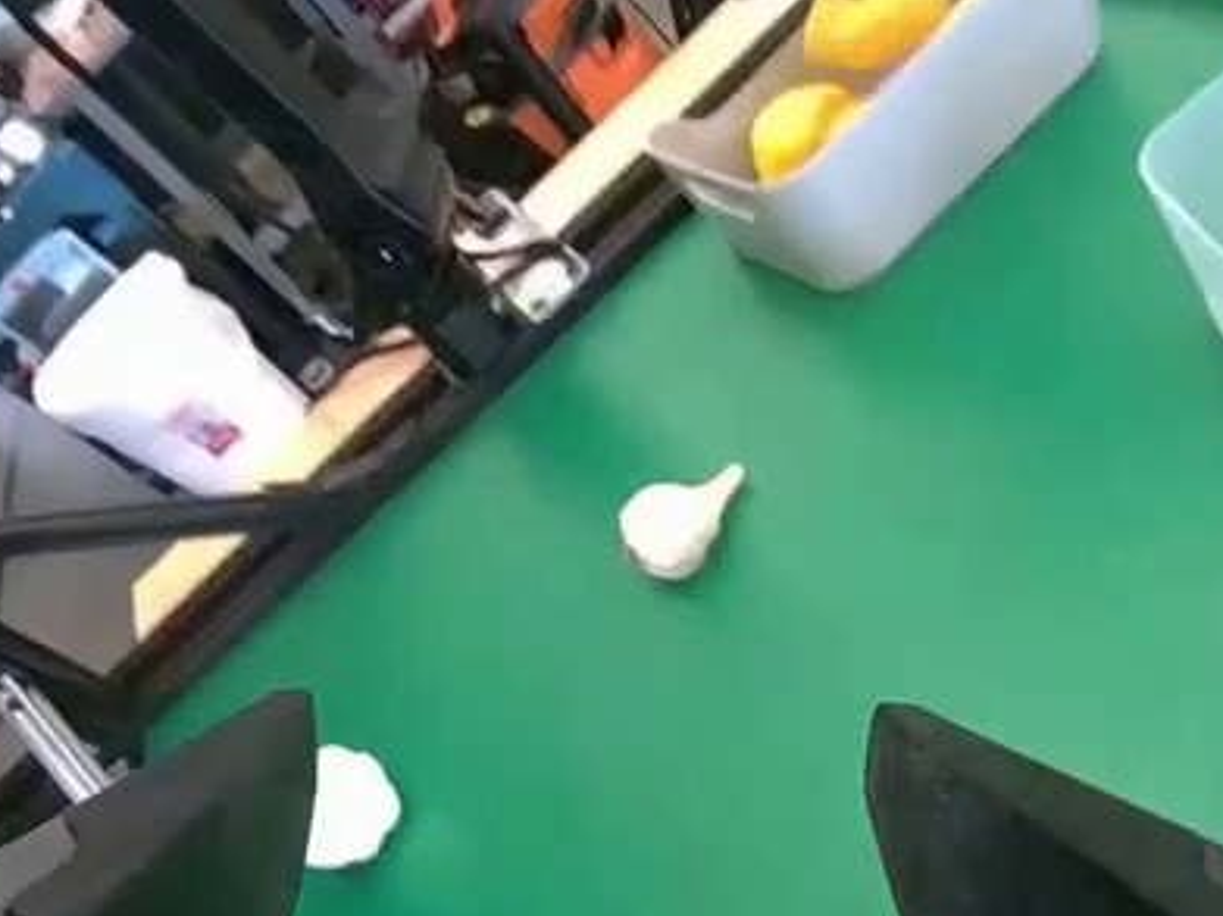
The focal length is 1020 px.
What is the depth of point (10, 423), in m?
3.848
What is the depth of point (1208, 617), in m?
0.324
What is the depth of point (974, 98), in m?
0.456
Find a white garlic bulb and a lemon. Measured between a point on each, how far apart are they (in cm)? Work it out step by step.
White garlic bulb: pixel (674, 514), depth ≈ 45.9 cm
Lemon: pixel (805, 117), depth ≈ 49.8 cm
Gap in the image plane ≈ 21.1 cm
Depth gap = 49.8 − 45.9 = 3.9 cm
Total distance = √(gap in the image plane² + depth gap²) = √(21.1² + 3.9²) = 21.5 cm
